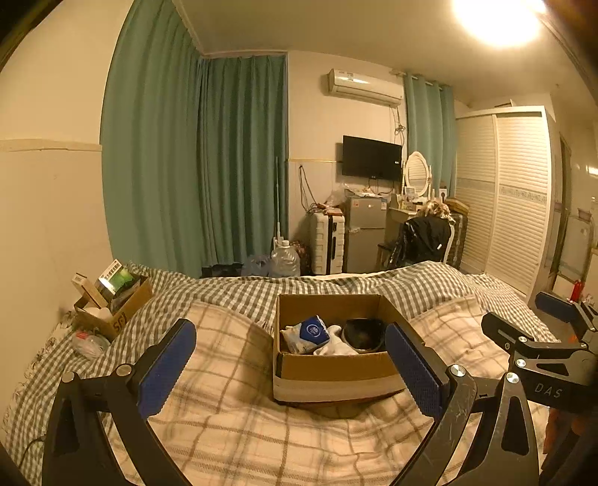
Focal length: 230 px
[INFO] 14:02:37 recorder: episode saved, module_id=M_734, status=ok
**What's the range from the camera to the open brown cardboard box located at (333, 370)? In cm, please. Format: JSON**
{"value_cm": 26.5}

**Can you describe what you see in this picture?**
A gripper's dark jaws reach over a bed with checked bedding and an open cardboard box holding a few items, in a bedroom with green curtains, a wall-mounted TV and a white closet.

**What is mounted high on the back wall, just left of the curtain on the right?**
A white air conditioner

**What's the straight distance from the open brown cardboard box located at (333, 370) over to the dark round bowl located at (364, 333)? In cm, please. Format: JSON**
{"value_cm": 16.9}

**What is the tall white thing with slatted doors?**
A wardrobe or closet

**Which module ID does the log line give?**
The module ID in the log line is M_734.

